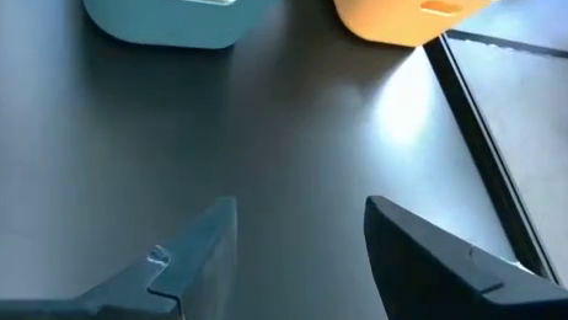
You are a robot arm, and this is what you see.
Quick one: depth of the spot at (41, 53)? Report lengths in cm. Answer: The estimated depth of the spot at (41, 53) from the camera is 32 cm.
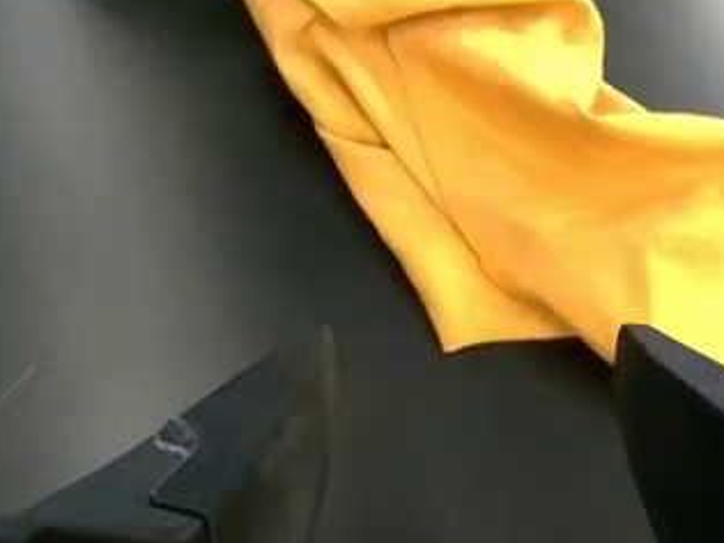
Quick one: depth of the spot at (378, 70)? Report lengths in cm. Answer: The estimated depth of the spot at (378, 70) from the camera is 27 cm.
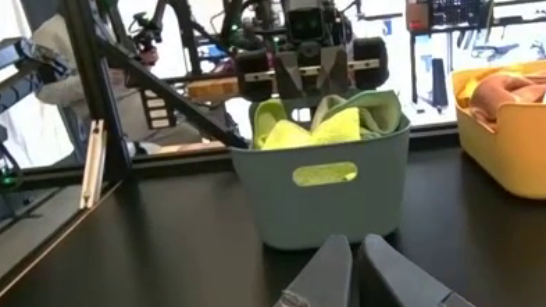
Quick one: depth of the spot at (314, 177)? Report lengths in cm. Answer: The estimated depth of the spot at (314, 177) from the camera is 47 cm.
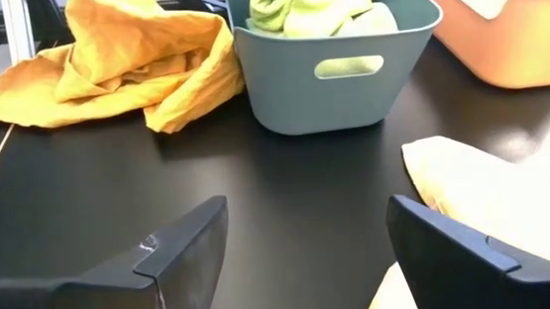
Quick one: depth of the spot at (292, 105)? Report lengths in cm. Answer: The estimated depth of the spot at (292, 105) from the camera is 30 cm.
